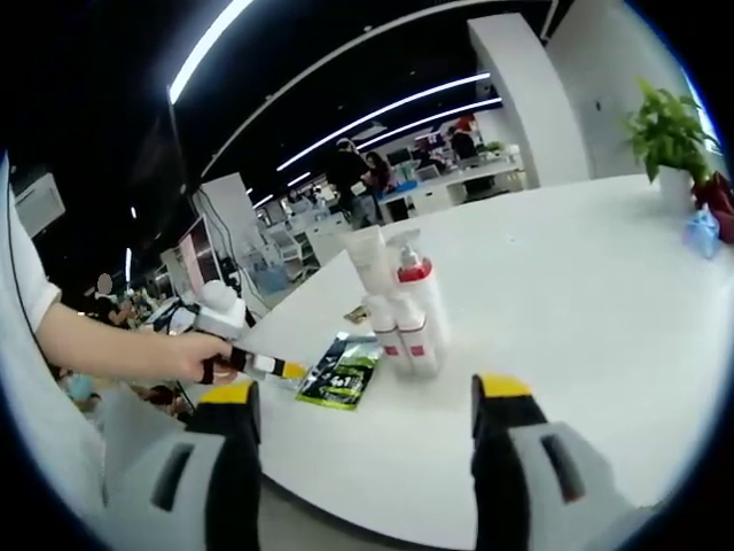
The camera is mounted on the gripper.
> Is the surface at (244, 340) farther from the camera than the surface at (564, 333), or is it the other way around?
The surface at (244, 340).
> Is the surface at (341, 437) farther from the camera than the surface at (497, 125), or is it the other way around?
The surface at (497, 125).
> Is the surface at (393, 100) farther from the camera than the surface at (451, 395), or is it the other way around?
The surface at (393, 100).
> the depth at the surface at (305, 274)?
It's about 3549 millimeters away.
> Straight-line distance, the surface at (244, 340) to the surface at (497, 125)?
About 5776 millimeters, straight-line.
